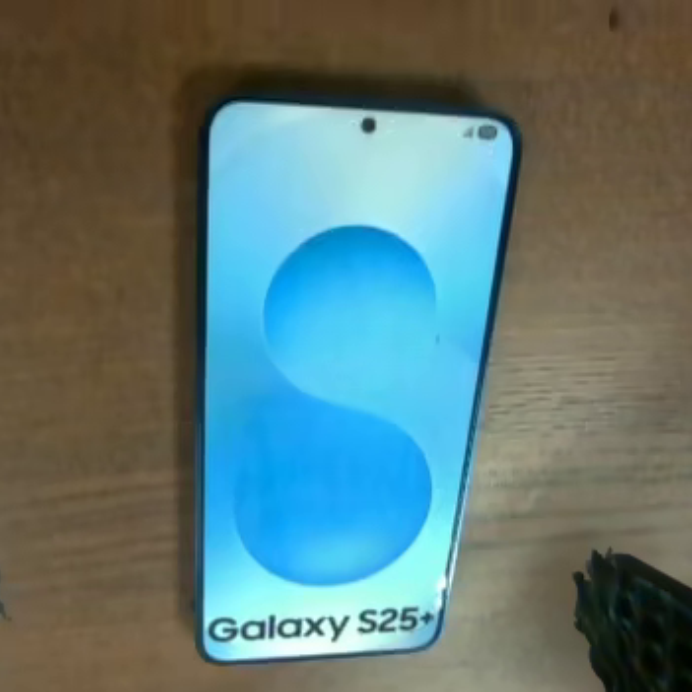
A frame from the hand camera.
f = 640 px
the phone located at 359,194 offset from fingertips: Right 1.5 centimeters, then up 4.0 centimeters, then forward 8.1 centimeters
